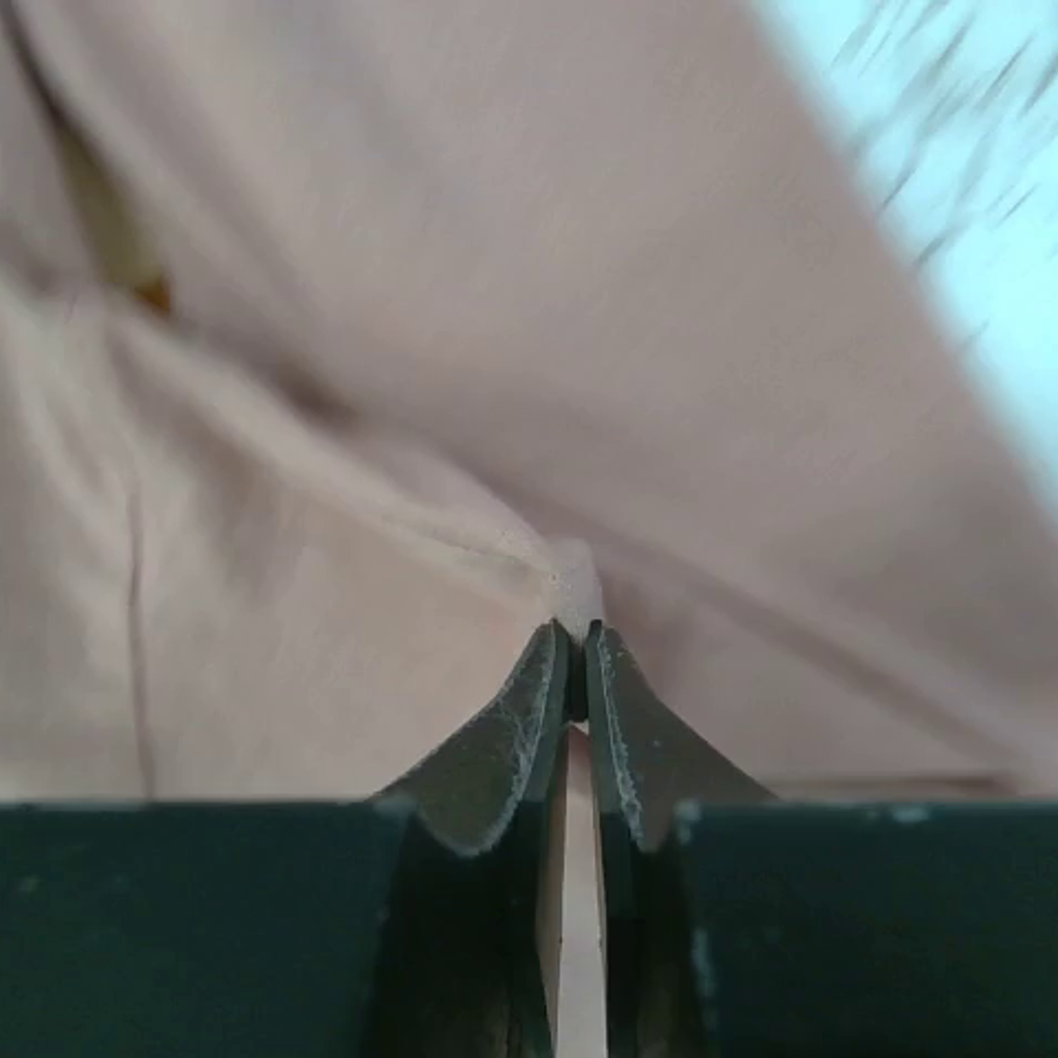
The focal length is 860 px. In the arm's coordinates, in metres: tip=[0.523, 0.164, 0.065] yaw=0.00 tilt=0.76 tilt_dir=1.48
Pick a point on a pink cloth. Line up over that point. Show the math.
Pink cloth: pixel (545, 307)
Spot straight below the gripper: (569, 624)
Gap right in the picture ~ -0.003 m
Gap up in the picture ~ 0.064 m
Picture right, in the arm's axes = (cos(yaw), sin(yaw)) = (cos(0.00), sin(0.00)) = (1.000, 0.000)
Picture up, in the arm's axes = (-sin(yaw), cos(yaw)) = (0.000, 1.000)
Move = gap right * picture right + gap up * picture up = -0.003 * (1.000, 0.000) + 0.064 * (0.000, 1.000) = (-0.003, 0.064) m
Target = tip + move = (0.523, 0.164) + (-0.003, 0.064) = (0.520, 0.228) m
Distance to move = sqrt((-0.003)**2 + 0.064**2) = 0.064 m
Already lined up (within 0.02 m)? 0.064 >= 0.02, so no
